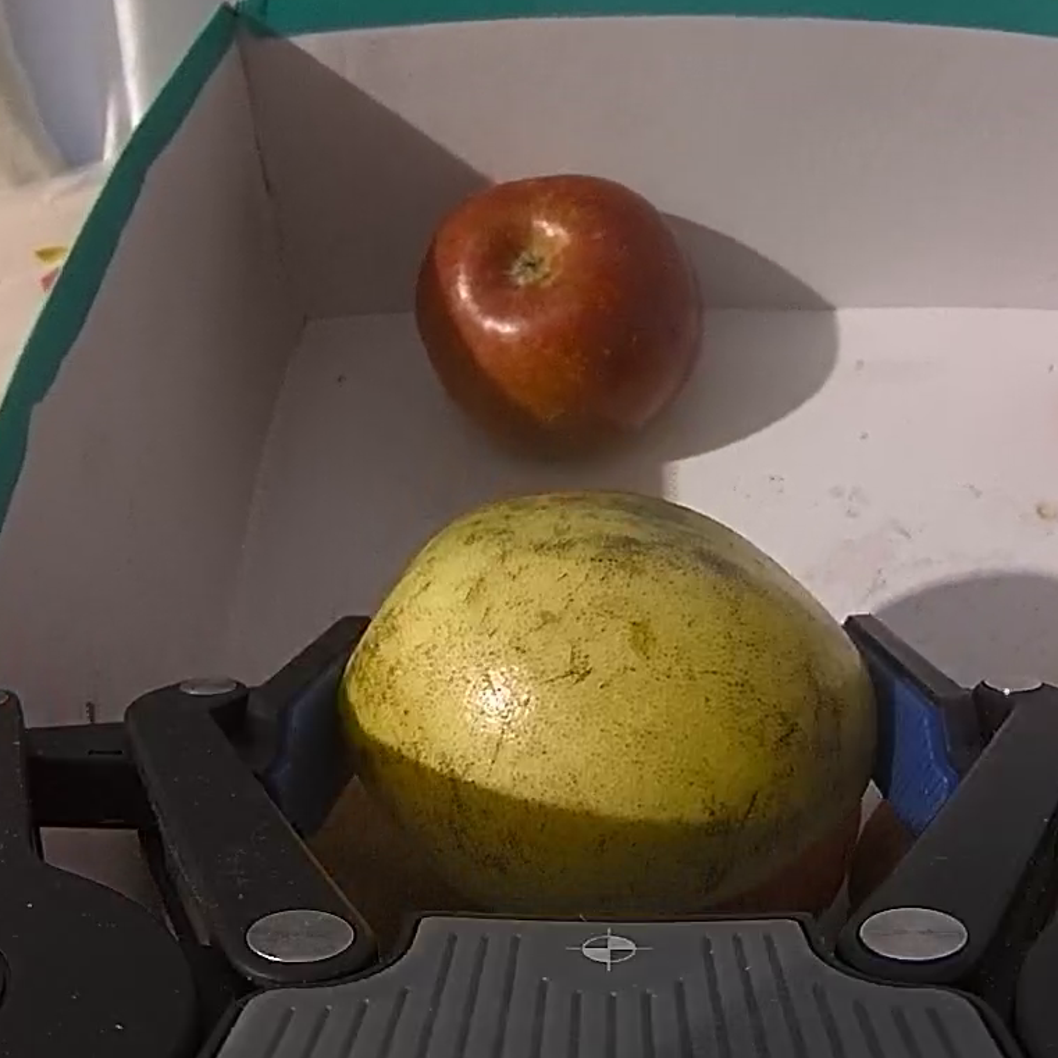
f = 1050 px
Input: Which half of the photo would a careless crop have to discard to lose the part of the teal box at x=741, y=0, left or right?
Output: Right
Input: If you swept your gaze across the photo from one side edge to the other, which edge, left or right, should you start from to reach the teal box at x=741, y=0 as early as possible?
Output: Right
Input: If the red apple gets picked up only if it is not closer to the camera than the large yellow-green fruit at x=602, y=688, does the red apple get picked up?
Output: Yes
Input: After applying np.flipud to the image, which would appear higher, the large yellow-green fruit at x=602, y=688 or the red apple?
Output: The large yellow-green fruit
